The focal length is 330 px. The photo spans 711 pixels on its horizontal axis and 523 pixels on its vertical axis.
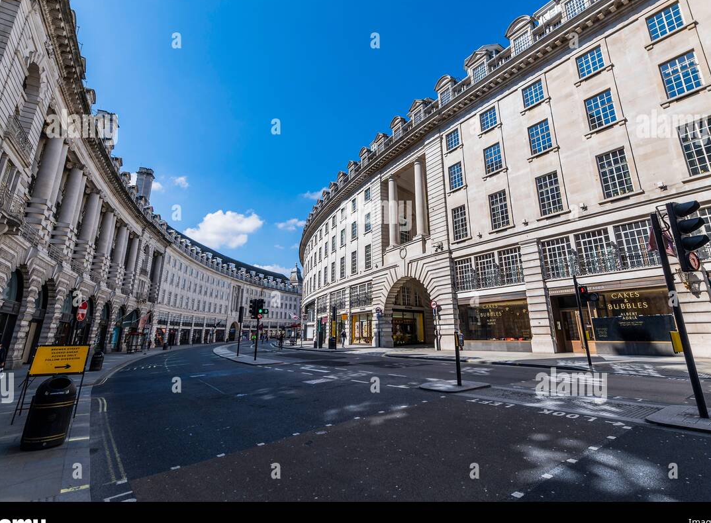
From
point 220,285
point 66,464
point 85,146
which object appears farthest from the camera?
point 220,285

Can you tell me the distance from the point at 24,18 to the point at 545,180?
27.9 meters

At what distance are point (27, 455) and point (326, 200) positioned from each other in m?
44.7

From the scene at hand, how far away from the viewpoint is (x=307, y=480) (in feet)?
13.5

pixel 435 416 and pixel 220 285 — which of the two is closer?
pixel 435 416

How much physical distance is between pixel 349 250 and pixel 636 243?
28132 mm

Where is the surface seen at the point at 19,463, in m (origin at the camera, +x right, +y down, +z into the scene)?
(-4.74, 2.84, 5.25)

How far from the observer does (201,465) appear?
4810mm

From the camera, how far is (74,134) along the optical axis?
23.6 m

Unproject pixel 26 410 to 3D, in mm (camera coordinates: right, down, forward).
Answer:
(-8247, 3720, 9225)

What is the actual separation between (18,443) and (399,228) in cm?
3048

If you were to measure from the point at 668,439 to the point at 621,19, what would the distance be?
25731mm

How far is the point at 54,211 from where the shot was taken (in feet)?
77.3

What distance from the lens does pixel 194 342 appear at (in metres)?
70.5

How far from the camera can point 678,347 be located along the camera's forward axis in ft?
19.5

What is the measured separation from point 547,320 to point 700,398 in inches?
613

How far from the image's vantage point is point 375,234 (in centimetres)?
3525

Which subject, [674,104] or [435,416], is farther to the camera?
[674,104]

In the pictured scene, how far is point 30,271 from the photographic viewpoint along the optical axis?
19872 millimetres

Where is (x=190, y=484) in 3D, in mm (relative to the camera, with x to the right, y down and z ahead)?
(-1919, 2610, 4231)

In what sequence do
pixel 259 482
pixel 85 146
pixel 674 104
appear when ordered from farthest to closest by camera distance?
pixel 85 146 > pixel 674 104 > pixel 259 482

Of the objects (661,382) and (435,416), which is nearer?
(435,416)

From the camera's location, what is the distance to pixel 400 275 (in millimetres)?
30966
